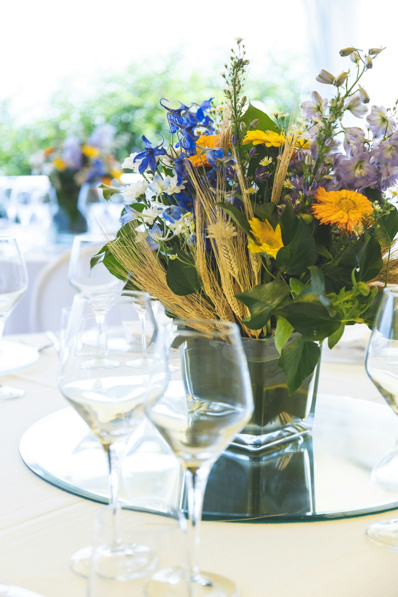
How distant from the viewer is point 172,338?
18.5 inches

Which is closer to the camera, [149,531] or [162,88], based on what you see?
[149,531]

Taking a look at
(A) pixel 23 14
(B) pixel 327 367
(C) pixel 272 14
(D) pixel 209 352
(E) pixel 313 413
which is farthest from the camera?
(A) pixel 23 14

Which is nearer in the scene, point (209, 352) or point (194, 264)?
point (209, 352)

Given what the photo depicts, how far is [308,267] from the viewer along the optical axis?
0.63 meters

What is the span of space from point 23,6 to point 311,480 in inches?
284

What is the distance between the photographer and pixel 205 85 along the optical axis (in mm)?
7512

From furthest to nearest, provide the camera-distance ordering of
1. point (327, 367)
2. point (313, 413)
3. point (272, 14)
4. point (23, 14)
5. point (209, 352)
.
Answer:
1. point (23, 14)
2. point (272, 14)
3. point (327, 367)
4. point (313, 413)
5. point (209, 352)

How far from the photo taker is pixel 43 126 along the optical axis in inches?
306

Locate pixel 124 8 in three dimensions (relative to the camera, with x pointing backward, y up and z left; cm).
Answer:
(-677, 316, 82)

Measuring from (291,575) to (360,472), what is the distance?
8.7 inches

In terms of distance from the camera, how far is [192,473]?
462 millimetres

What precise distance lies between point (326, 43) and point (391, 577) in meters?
3.19

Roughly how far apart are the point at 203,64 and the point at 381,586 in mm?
7508

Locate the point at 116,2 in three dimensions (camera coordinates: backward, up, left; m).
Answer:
(-6.67, 3.19, 0.89)

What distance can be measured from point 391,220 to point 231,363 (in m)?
0.32

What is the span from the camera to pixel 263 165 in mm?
680

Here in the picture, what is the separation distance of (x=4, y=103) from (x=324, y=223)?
7.70 metres

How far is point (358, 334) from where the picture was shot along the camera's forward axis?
1.20 meters

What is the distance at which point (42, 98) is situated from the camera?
763 centimetres

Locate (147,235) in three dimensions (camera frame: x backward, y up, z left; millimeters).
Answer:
(-736, 74, 61)

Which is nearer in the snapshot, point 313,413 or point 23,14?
point 313,413

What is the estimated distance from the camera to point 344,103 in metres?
0.67
